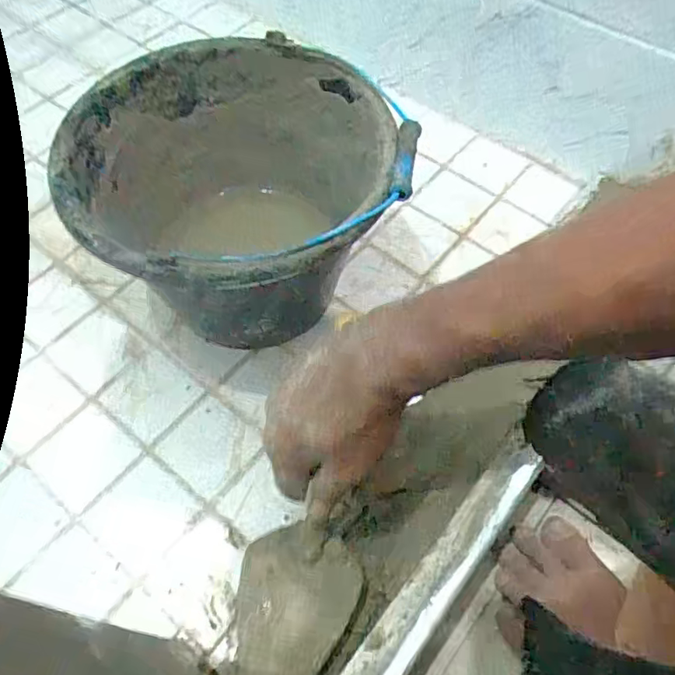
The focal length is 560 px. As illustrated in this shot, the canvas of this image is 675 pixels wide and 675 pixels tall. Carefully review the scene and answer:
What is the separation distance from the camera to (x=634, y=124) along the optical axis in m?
0.629

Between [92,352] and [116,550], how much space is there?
0.202 meters

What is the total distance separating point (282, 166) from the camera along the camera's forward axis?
1.992 feet

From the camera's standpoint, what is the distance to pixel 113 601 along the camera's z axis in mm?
468

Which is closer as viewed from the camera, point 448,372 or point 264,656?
point 448,372

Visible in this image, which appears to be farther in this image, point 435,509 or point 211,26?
point 211,26

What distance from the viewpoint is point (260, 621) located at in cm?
41.2

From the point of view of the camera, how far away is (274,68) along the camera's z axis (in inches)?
20.70

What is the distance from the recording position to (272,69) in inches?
20.78

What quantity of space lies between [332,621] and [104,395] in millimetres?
306

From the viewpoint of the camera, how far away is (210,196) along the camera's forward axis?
0.628m

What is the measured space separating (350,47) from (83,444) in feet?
2.423

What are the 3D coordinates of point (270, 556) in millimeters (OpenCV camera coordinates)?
(-51, 167, 430)

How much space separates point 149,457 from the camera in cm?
53.5

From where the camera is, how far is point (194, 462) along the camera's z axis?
1.751 feet

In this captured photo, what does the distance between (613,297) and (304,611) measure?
1.012ft

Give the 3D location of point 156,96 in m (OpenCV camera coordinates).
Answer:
(-0.172, -0.229, 0.538)

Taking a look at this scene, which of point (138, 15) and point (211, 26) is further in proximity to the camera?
point (211, 26)

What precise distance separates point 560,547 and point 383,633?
19.2cm

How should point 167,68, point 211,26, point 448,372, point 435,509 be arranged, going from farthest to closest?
point 211,26 → point 167,68 → point 435,509 → point 448,372

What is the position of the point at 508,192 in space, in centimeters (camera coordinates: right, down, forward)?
(22.0, -18.6, 72.4)

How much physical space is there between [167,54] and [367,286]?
302 mm

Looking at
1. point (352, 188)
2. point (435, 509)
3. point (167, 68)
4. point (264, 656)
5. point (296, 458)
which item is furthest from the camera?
point (352, 188)
